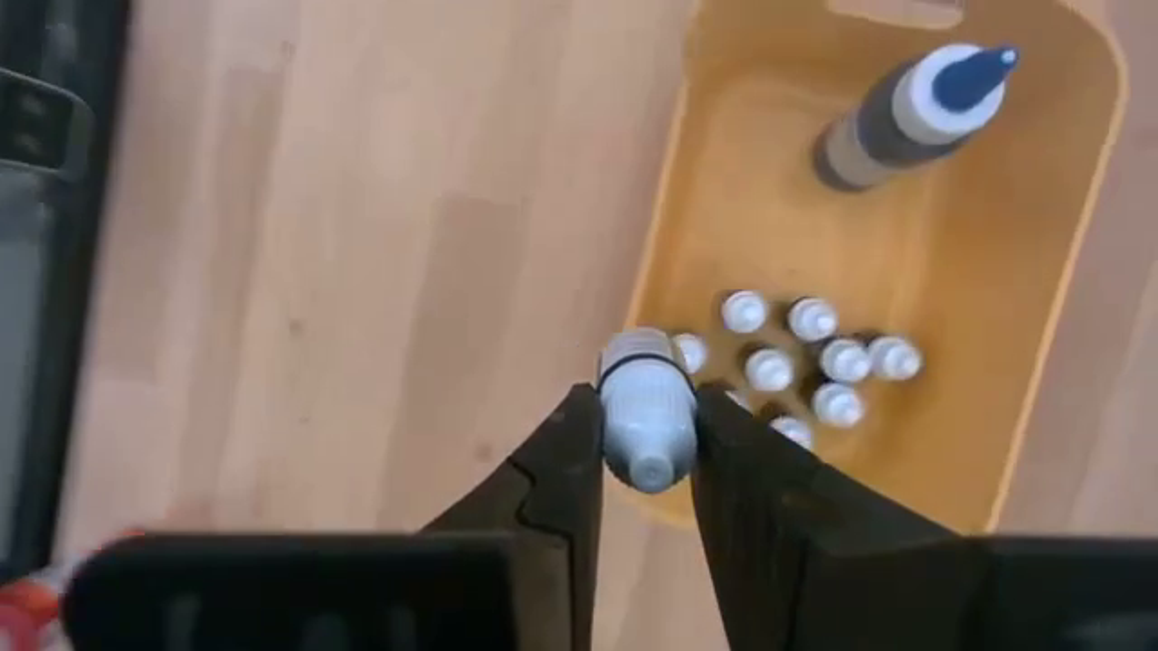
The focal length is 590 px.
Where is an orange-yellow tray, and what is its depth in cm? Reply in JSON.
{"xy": [1048, 326], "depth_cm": 20.6}
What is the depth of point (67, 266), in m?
0.326
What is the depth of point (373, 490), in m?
0.314
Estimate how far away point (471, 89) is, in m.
0.294
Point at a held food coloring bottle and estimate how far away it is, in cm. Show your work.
Pixel: (645, 405)
Endpoints: (604, 415), (696, 404)
Apparent span = sqrt((696 - 604)^2 + (415 - 404)^2) = 93 px
Physical span: about 1.5 cm
Distance from the camera = focal length * physical span / apparent span = 590 * 1.5 / 93 = 9.5 cm
